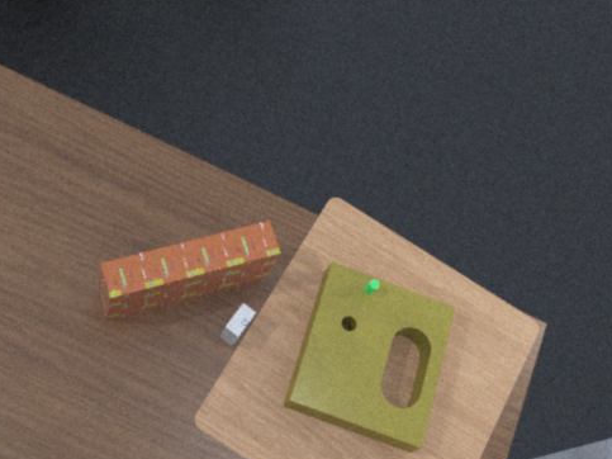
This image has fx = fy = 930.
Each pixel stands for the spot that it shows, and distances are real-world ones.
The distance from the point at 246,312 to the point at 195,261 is 3.9 in.
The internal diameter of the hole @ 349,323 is 0.8 in.
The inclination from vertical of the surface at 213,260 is 90 degrees.
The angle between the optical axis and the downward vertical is 24 degrees.
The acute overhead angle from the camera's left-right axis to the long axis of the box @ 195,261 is 20 degrees.
